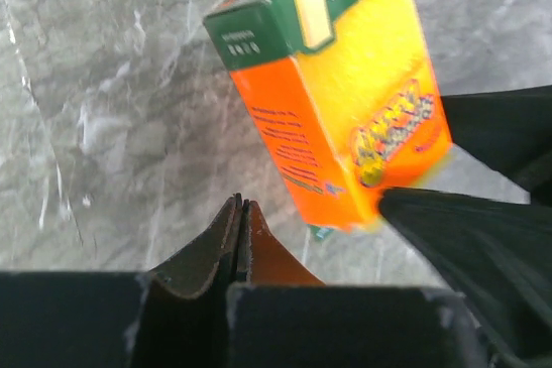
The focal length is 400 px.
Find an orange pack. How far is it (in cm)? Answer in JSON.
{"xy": [320, 45], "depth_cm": 15.8}
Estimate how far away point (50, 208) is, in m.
0.182
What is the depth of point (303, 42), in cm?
15.4
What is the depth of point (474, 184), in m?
0.353
